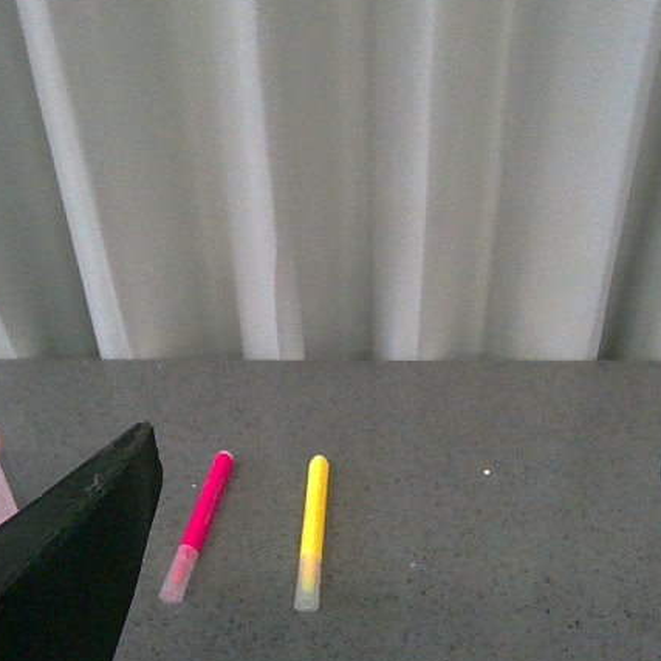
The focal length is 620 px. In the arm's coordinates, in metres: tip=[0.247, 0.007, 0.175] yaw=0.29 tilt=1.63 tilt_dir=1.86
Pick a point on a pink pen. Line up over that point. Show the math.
Pink pen: at (200, 522)
Going straight down, the gripper lands: below the image
Error right in the image ≈ -0.127 m
Error up in the image ≈ 0.251 m
Image right, in the arm's axes = (cos(yaw), sin(yaw)) = (cos(0.29), sin(0.29)) = (0.958, 0.286)
Image up, in the arm's axes = (-sin(yaw), cos(yaw)) = (-0.286, 0.958)
Move = error right × image right + error up × image up = -0.127 × (0.958, 0.286) + 0.251 × (-0.286, 0.958) = (-0.193, 0.204) m
Goal = tip + move = (0.247, 0.007) + (-0.193, 0.204) = (0.054, 0.211) m
Length of the move = √((-0.193)² + 0.204²) = 0.281 m
Lined up already (within 0.02 m)? 0.281 ≥ 0.02, so no
